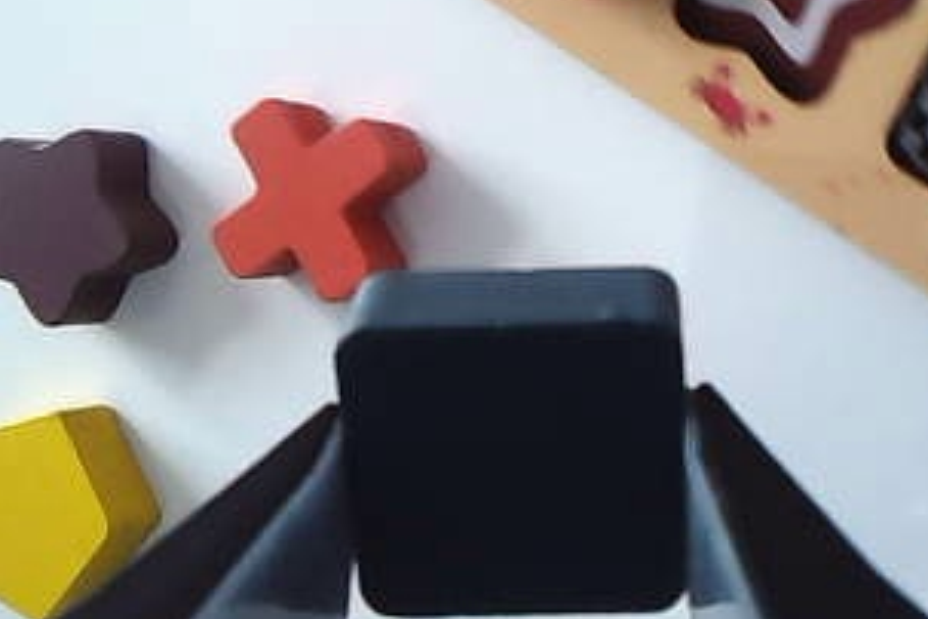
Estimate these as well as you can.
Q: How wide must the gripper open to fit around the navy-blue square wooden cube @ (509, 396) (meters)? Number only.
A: 0.027
